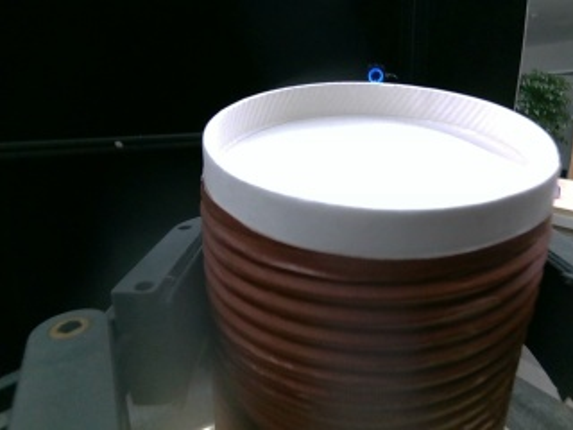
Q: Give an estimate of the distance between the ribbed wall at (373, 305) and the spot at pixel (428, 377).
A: about 1.7 centimeters
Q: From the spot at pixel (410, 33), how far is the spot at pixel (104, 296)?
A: about 134.0 centimeters
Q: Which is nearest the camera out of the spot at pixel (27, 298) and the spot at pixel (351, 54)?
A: the spot at pixel (27, 298)
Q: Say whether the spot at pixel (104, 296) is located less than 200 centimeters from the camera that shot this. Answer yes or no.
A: yes
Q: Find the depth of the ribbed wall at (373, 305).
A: about 5.7 centimeters
